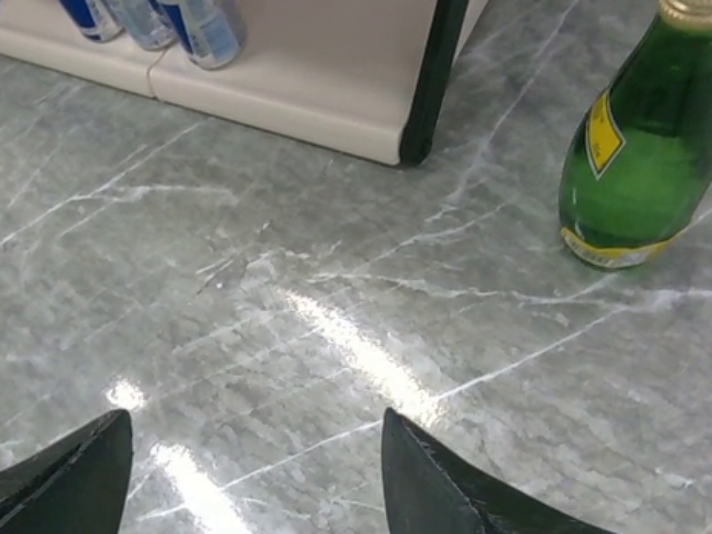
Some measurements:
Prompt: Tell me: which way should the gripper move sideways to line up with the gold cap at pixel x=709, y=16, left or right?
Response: Right.

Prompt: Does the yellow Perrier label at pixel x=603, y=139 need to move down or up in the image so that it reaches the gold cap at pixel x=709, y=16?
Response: Up.

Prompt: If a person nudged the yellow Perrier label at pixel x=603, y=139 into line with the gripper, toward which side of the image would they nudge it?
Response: Left.

